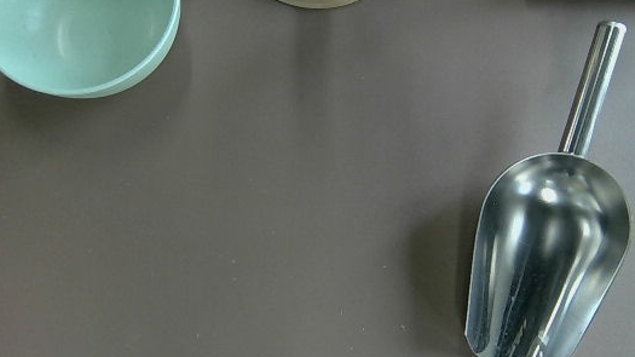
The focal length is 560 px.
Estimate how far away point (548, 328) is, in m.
0.36
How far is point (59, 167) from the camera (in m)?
0.40
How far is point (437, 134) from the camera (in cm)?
41.2
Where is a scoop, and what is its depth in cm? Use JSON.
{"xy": [548, 265], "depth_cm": 37.3}
